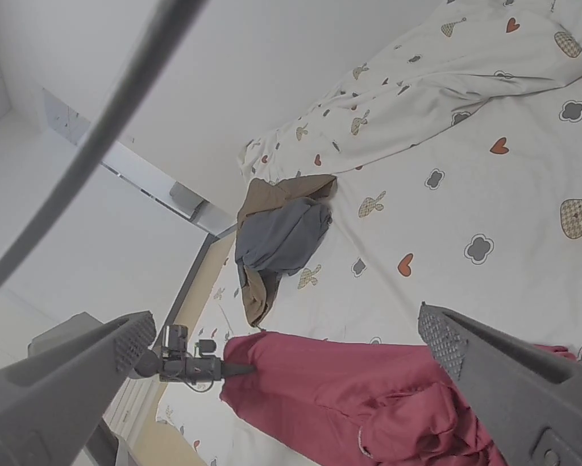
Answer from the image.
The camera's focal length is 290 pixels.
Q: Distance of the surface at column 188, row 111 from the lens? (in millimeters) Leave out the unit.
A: 1613
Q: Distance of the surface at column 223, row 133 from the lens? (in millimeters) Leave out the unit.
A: 1681
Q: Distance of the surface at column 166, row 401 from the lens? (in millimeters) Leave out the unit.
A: 1062
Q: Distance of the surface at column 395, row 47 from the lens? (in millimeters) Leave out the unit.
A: 871
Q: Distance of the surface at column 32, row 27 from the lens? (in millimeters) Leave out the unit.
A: 1317
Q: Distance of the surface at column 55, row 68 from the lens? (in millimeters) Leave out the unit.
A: 1607
